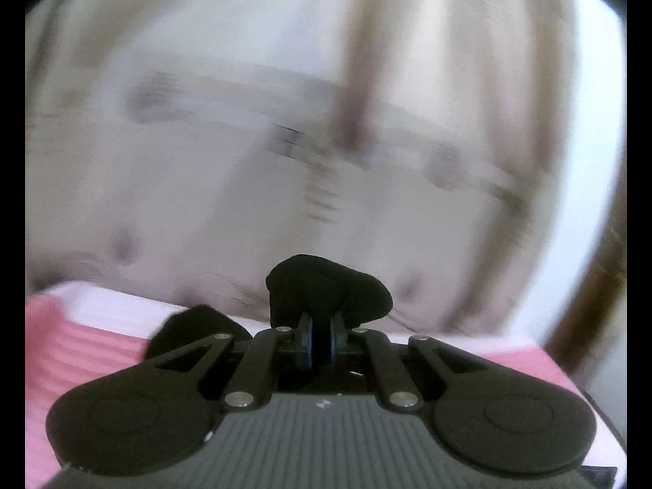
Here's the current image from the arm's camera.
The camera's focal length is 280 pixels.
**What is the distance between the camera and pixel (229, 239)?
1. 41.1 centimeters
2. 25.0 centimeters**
1

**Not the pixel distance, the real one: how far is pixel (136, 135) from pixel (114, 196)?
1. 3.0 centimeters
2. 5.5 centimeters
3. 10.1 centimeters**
3

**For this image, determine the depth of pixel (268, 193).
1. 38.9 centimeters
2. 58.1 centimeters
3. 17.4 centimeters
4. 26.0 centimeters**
1

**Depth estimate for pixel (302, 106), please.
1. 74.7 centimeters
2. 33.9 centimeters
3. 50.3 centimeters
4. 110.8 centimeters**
2

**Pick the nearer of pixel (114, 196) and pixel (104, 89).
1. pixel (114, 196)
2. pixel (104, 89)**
2

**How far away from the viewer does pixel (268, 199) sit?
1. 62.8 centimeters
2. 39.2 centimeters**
2

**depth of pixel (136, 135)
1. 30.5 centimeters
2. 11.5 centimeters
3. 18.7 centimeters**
1

